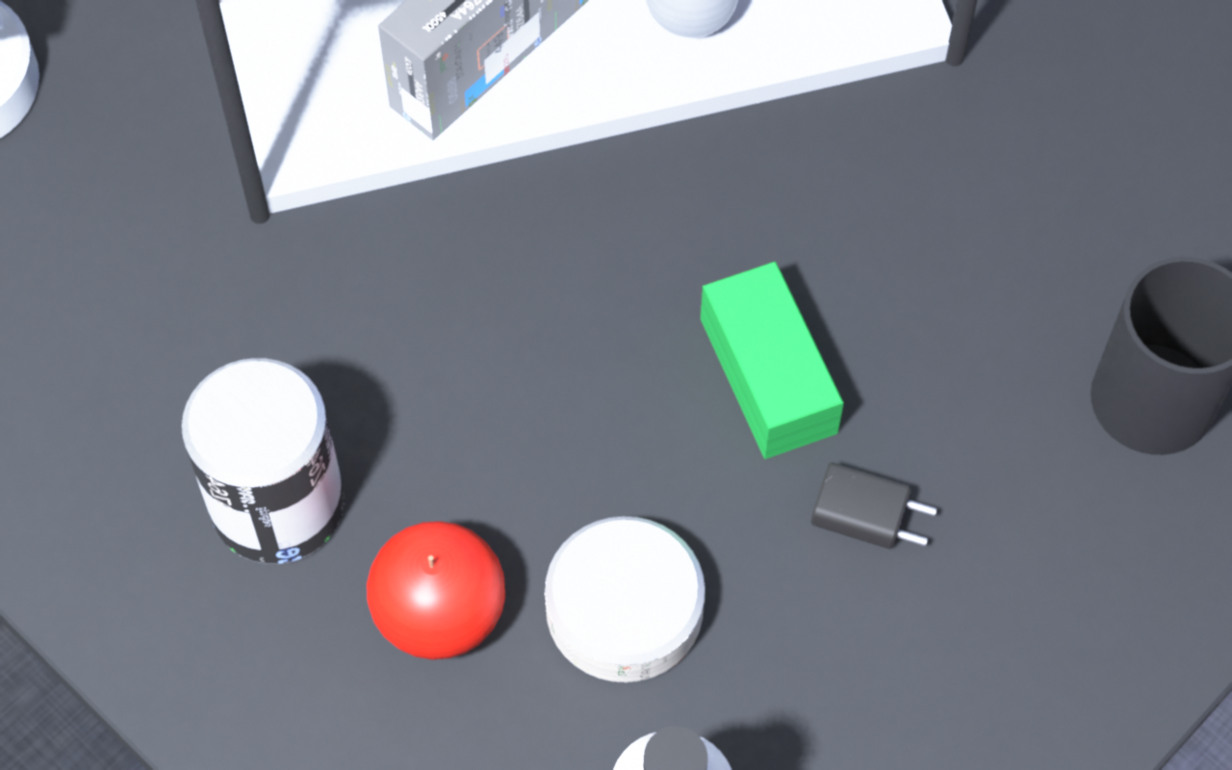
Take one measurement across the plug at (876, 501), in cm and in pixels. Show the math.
Actual span: about 3.7 cm
Edges: (865, 541), (884, 478)
Apparent span = sqrt((884 - 865)^2 + (541 - 478)^2) = 66 px
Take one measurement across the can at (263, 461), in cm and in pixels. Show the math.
Actual span: about 7.2 cm
Edges: (198, 483), (331, 439)
Apparent span = sqrt((331 - 198)^2 + (483 - 439)^2) = 140 px
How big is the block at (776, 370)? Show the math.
Actual span: about 10.4 cm
Edges: (732, 275), (809, 442)
Apparent span = sqrt((809 - 732)^2 + (442 - 275)^2) = 184 px
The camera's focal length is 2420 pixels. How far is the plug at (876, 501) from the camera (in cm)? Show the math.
Depth = focal length * actual span / apparent span = 2420 * 3.7 / 66 = 135.7 cm
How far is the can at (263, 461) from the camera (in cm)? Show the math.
Depth = focal length * actual span / apparent span = 2420 * 7.2 / 140 = 124.5 cm
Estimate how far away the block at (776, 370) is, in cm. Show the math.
Depth = focal length * actual span / apparent span = 2420 * 10.4 / 184 = 136.8 cm
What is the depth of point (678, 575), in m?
1.292
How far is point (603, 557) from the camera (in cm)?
129.6
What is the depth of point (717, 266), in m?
1.419
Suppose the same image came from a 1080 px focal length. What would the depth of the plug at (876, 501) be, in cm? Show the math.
Depth = focal length * actual span / apparent span = 1080 * 3.7 / 66 = 60.5 cm
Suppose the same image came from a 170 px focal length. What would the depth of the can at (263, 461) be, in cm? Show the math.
Depth = focal length * actual span / apparent span = 170 * 7.2 / 140 = 8.7 cm
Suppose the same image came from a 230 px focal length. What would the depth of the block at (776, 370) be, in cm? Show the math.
Depth = focal length * actual span / apparent span = 230 * 10.4 / 184 = 13.0 cm
